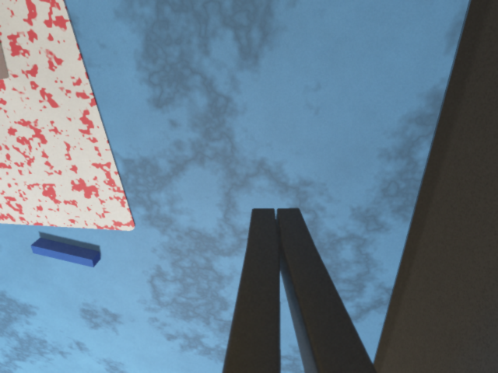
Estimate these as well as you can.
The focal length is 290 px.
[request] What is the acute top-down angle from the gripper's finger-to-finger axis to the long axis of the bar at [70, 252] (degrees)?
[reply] 9
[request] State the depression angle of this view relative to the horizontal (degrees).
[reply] 59
